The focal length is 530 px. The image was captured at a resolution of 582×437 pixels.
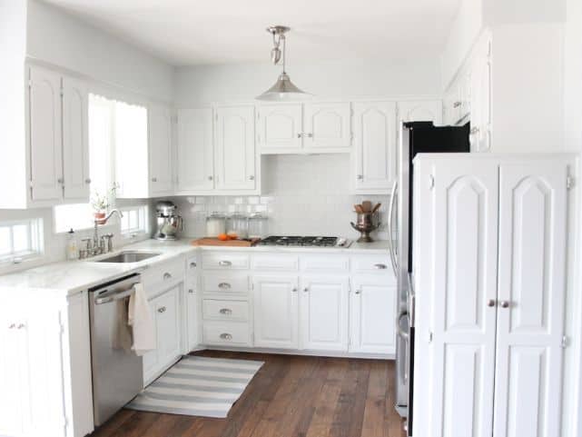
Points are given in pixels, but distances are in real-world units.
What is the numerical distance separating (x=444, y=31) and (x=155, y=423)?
3.28m

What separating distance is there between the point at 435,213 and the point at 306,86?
8.41 feet

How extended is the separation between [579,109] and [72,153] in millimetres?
2909

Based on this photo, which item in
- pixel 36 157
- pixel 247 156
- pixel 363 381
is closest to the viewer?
pixel 36 157

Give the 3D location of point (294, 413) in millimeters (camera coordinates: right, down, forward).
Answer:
(23, 1248, 3377)

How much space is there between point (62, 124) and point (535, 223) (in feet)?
9.11

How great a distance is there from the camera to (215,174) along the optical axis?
484cm

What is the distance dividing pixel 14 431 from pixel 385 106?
11.7 ft

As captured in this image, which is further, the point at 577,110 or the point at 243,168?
the point at 243,168

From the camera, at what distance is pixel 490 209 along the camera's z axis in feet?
7.81

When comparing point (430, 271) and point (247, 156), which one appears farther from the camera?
point (247, 156)

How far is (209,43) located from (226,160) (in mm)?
1103

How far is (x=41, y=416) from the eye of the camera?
2.87m

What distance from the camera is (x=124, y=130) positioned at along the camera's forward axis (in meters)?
4.41

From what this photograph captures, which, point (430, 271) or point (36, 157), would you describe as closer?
point (430, 271)

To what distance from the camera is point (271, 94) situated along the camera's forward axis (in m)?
3.65

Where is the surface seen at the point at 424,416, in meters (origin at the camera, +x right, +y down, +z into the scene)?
(0.64, 0.95, 2.52)

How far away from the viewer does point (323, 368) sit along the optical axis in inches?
165

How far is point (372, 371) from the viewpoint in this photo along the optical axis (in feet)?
13.5

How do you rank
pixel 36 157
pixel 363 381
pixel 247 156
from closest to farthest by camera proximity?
1. pixel 36 157
2. pixel 363 381
3. pixel 247 156

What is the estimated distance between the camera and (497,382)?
243cm

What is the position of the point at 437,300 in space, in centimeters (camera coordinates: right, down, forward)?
(68, 38, 244)

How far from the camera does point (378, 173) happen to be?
4.58m
